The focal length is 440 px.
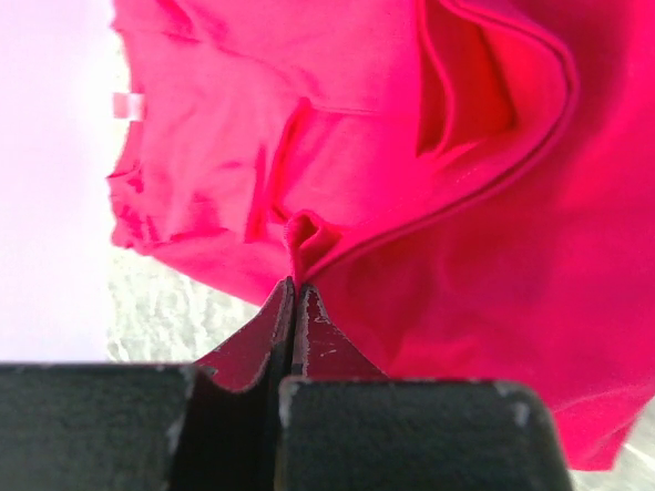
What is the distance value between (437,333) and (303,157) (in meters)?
0.16

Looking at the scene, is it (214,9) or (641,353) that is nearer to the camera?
(641,353)

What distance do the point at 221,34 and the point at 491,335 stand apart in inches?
11.16

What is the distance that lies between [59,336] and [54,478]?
572 millimetres

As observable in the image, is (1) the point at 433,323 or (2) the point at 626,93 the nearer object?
(2) the point at 626,93

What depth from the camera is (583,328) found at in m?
0.17

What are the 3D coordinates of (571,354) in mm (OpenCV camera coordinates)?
(98, 44, 176)

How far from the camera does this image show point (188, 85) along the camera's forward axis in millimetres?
356

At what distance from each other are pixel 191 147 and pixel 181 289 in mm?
142

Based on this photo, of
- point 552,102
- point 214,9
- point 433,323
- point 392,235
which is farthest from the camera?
point 214,9

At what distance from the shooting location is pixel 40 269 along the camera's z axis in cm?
46.5

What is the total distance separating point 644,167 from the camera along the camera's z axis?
161 mm

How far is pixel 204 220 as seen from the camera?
0.35 metres

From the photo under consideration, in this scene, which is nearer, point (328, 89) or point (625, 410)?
point (625, 410)

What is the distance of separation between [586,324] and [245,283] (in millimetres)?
247

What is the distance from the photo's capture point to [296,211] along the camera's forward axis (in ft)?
1.02

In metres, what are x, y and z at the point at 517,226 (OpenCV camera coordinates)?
(0.079, -0.008, 0.182)

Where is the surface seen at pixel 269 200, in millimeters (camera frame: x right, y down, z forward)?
(-43, -34, 320)

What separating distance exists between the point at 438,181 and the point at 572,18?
87mm

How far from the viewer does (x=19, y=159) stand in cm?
41.5

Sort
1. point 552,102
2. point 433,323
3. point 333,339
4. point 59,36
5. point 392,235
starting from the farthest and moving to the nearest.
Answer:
point 59,36 > point 433,323 > point 552,102 > point 392,235 > point 333,339

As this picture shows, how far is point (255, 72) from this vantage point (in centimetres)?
30.7

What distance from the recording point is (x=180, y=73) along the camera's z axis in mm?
360
